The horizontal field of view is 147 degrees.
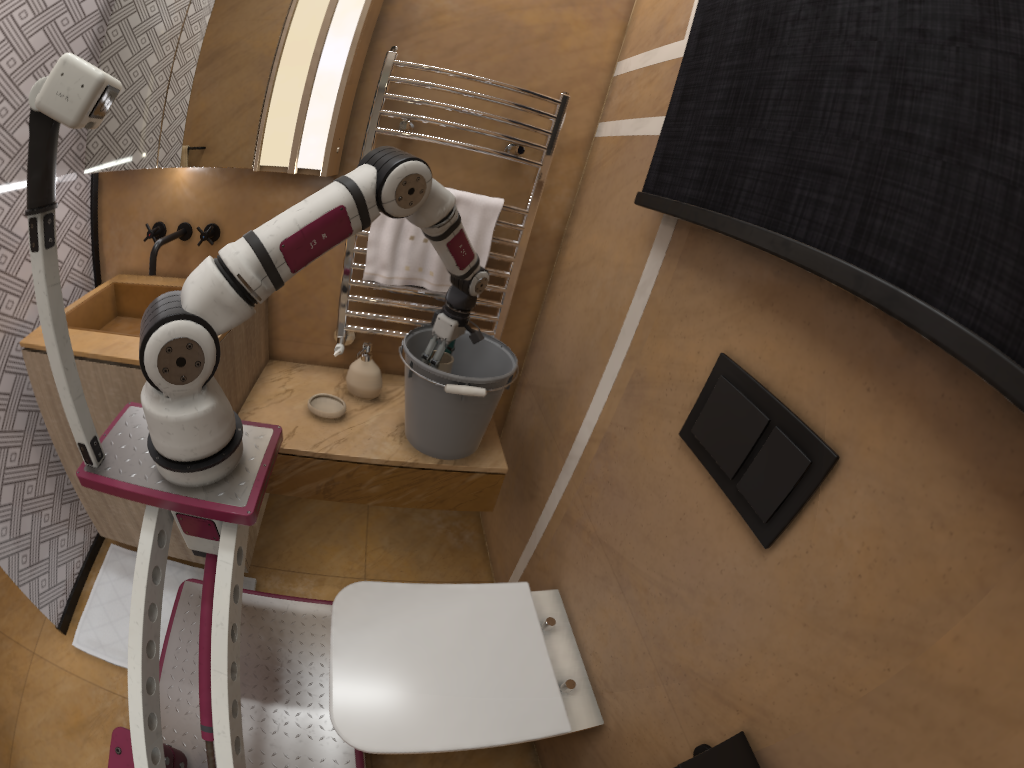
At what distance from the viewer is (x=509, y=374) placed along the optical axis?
903 millimetres

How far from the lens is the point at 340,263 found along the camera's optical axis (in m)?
1.041

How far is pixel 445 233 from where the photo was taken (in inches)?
26.50

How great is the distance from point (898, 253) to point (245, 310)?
2.402ft

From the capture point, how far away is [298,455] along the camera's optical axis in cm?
87.6

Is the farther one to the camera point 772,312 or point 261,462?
point 261,462

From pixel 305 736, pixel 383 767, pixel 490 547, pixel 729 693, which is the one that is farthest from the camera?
pixel 490 547

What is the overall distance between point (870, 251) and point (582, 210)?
0.862 meters

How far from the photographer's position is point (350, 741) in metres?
0.442

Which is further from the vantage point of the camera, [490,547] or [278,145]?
[490,547]

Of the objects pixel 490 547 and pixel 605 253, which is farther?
pixel 490 547

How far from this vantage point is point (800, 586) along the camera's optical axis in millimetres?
340

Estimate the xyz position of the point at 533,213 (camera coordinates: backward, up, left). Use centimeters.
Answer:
(-99.6, 45.2, -5.7)

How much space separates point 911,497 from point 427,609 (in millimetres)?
829

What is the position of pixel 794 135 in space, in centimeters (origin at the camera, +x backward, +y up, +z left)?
(-33.8, 30.5, -34.7)

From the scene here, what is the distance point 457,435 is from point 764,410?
0.680 m

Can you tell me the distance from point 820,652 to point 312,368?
1.366 m

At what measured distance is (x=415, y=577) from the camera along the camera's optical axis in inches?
50.95

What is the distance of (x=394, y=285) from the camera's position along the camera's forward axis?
102.7 cm

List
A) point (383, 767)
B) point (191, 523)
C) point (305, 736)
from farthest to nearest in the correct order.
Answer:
point (383, 767), point (305, 736), point (191, 523)

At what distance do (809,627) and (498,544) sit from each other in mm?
1183

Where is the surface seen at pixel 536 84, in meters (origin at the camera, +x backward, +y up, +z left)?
(-0.881, 0.819, -0.067)

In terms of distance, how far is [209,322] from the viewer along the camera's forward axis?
15.77 inches
